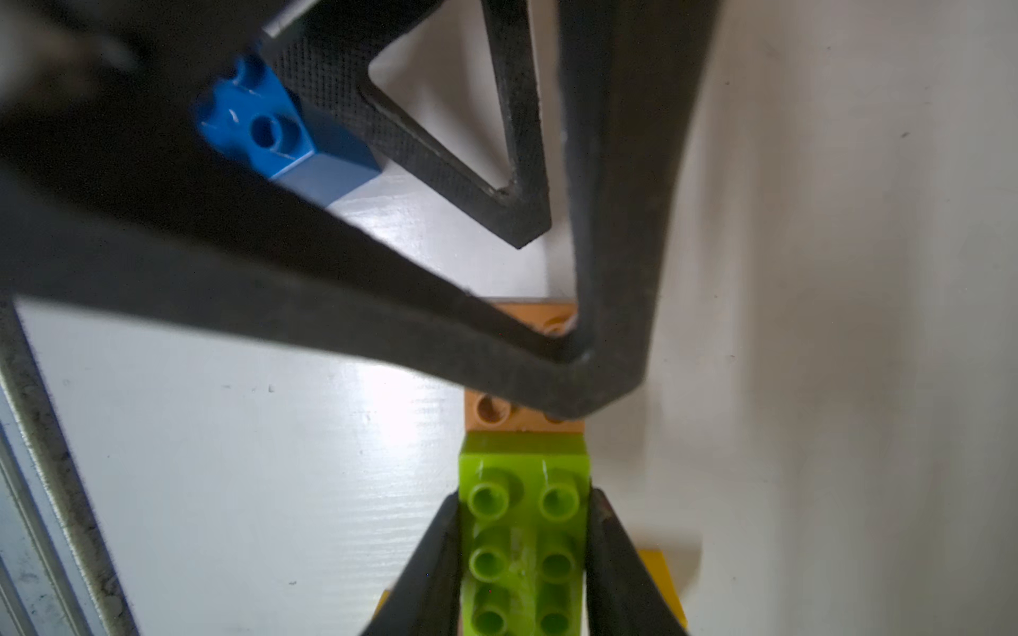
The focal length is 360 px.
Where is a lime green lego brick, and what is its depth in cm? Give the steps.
Pixel: (525, 473)
Opposite edges: (462, 533), (586, 533)
Apparent span = 586 - 462 = 124 px
Actual span: about 2.9 cm
Depth = focal length * actual span / apparent span = 360 * 2.9 / 124 = 8.4 cm
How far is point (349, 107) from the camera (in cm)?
8.6
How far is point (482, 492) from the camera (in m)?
0.083
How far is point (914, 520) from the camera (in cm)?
15.3
